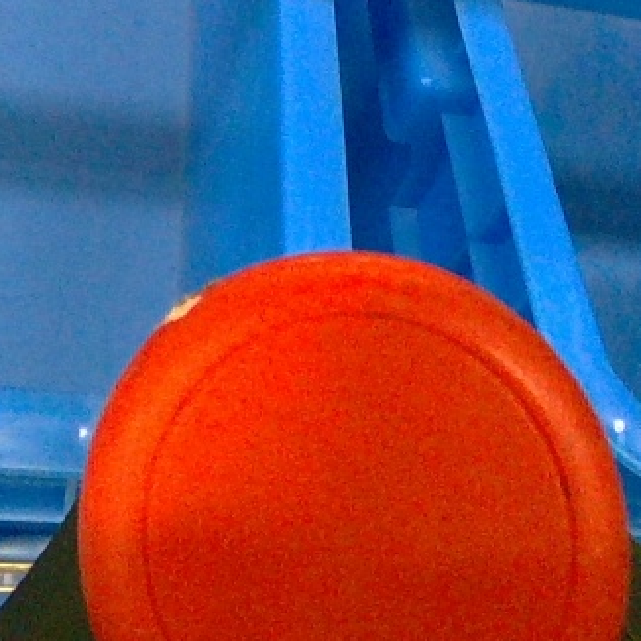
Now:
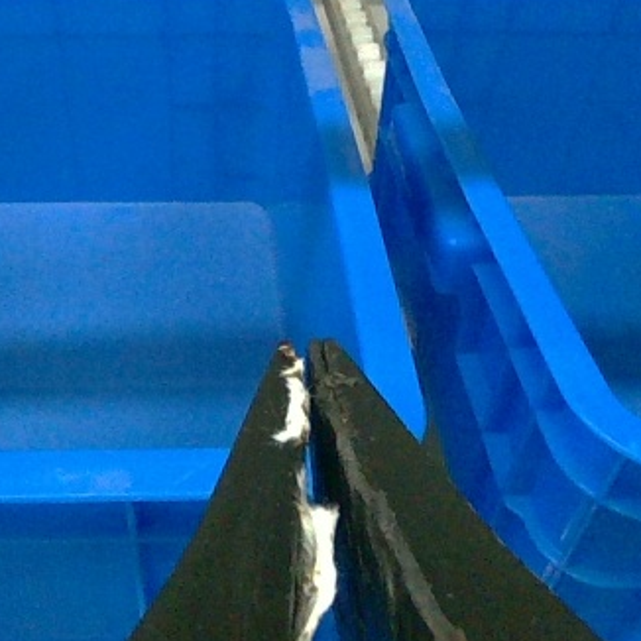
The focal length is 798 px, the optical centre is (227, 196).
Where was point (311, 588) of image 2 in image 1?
out of view
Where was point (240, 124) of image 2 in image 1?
out of view
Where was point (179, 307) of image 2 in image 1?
[64, 75]
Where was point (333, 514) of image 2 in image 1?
out of view
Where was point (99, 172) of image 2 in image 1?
out of view
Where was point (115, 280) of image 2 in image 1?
out of view
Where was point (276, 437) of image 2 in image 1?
on the gripper
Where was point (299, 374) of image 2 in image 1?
on the gripper
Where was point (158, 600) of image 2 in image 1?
on the gripper
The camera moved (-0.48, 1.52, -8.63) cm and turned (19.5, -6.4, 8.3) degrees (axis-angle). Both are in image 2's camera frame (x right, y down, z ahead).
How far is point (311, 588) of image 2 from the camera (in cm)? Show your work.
Same point in image 1: out of view, so can't triangulate
Depth by eye ≈ 6.9 cm
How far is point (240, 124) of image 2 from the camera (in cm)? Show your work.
Same point in image 1: out of view, so can't triangulate
Depth by eye ≈ 48.9 cm
